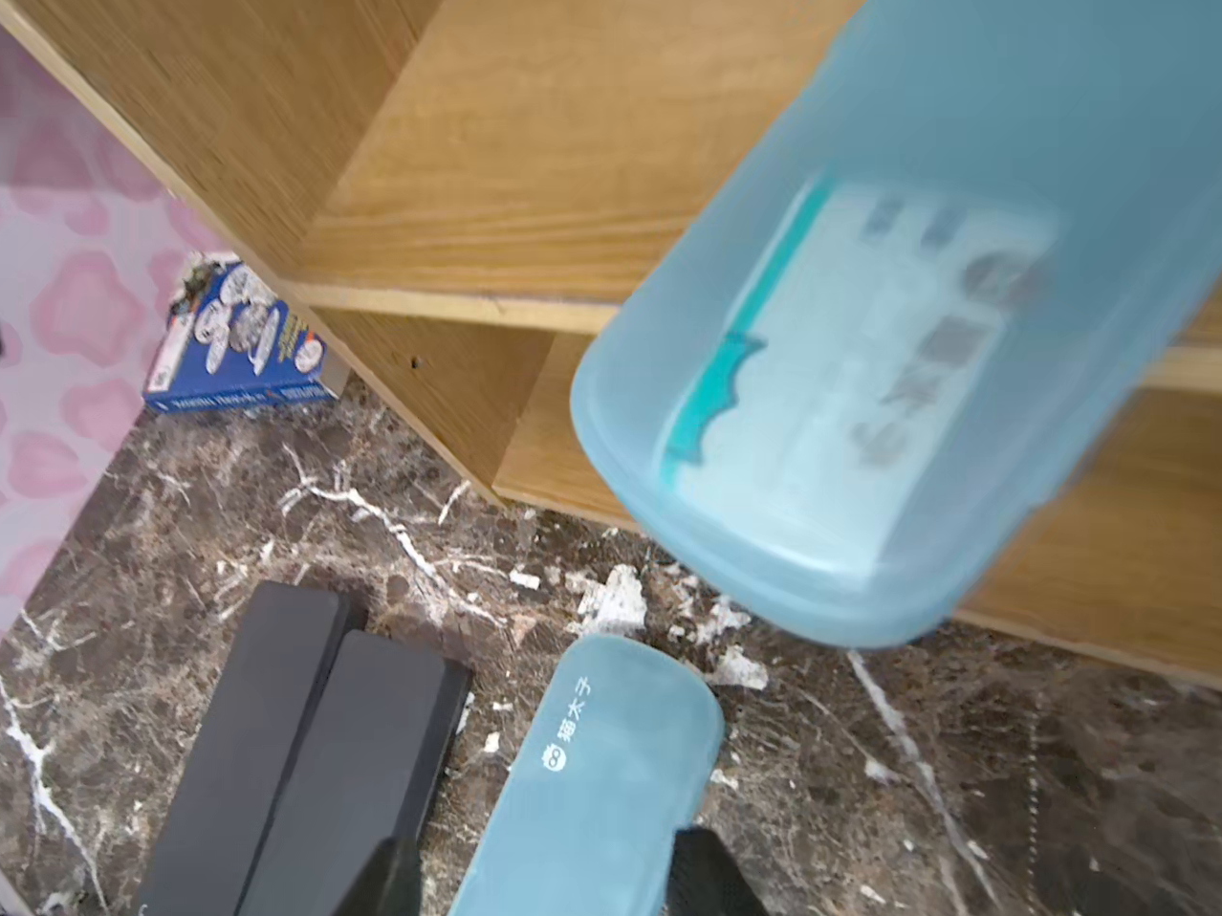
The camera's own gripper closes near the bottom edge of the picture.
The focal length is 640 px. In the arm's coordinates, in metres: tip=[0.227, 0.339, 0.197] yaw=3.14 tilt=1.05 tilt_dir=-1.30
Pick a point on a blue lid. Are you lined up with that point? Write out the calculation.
Blue lid: at (860, 377)
Where the gripper would land if it went straight down: (743, 897)
Error right in the picture ≈ 0.058 m
Error up in the picture ≈ 0.063 m
Picture right, in the arm's axes = (cos(yaw), sin(yaw)) = (cos(3.14), sin(3.14)) = (-1.000, 0.002)
Picture up, in the arm's axes = (-sin(yaw), cos(yaw)) = (-0.002, -1.000)
Move = error right × picture right + error up × picture up = 0.058 × (-1.000, 0.002) + 0.063 × (-0.002, -1.000) = (-0.058, -0.063) m
Goal = tip + move = (0.227, 0.339) + (-0.058, -0.063) = (0.169, 0.276) m
Distance to move = √((-0.058)² + (-0.063)²) = 0.086 m
Lined up (within 0.02 m)? 0.086 ≥ 0.02, so no
